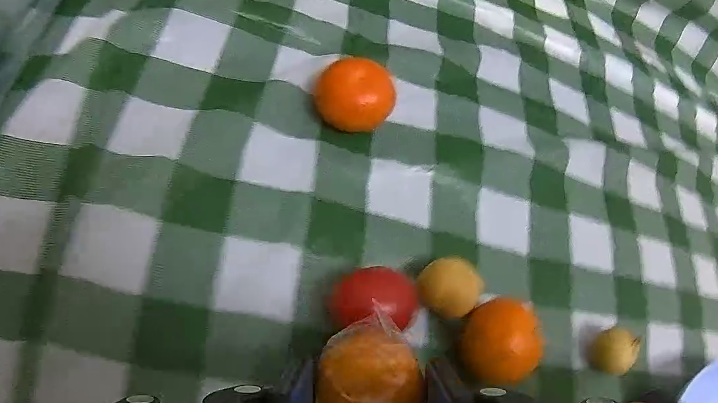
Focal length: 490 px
**If this picture were rotated 90 degrees counterclockwise, which of the big orange seen at x=354, y=96 or the red tomato seen at x=376, y=284 would be further left? Return JSON.**
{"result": "the big orange"}

**Suppose the photo is turned upside down. Does the yellow fruit seen at x=450, y=284 end up nearer the bottom than the big orange seen at x=354, y=96? Return JSON.**
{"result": "no"}

